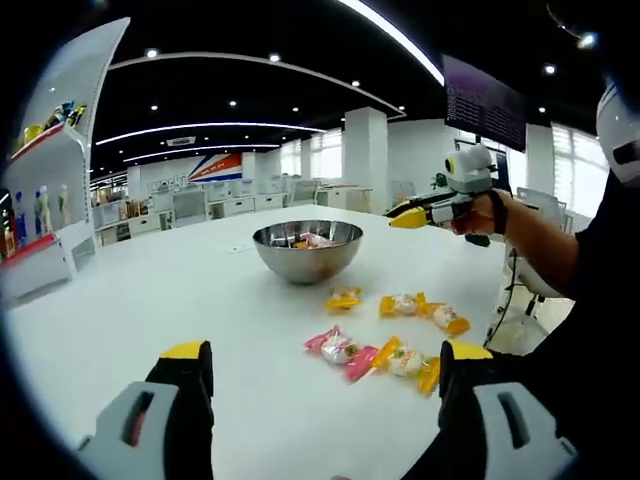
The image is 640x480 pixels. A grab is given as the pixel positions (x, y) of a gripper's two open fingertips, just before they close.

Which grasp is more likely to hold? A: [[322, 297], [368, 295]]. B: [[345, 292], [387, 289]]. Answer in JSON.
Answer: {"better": "A", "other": "slips"}

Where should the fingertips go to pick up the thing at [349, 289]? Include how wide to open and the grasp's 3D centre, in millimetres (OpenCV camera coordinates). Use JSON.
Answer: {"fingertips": [[325, 298], [363, 301]], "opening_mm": 59, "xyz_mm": [28, 87, 318]}

